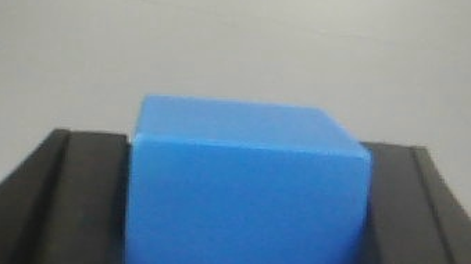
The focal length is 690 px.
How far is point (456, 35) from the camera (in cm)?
159.1
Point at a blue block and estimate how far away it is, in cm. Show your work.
Pixel: (249, 193)
Endpoints: (127, 230), (355, 246)
Size in the image = √((355 − 127)² + (246 − 230)²) = 229 px
Physical size ≈ 3.5 cm
Depth = focal length × physical size / size in the image = 690 × 3.5 / 229 = 10.5 cm
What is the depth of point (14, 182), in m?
0.100
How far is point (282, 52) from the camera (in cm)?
150.0
